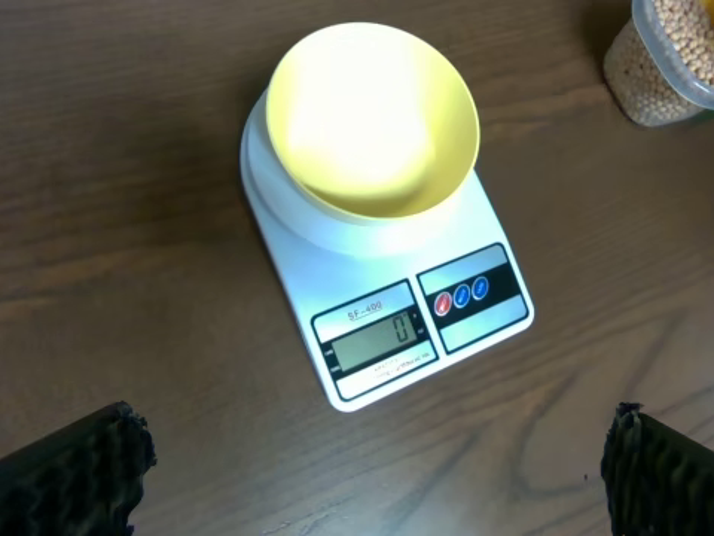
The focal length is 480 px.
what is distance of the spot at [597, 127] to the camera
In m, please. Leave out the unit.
0.393
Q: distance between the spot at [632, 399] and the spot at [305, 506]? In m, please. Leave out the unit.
0.241
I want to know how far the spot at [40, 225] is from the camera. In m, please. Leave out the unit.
0.296
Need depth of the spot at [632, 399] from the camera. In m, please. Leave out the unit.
0.339
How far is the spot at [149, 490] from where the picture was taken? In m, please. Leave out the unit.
0.272
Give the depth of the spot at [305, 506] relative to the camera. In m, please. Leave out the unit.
0.284
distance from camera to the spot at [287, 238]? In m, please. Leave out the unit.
0.298
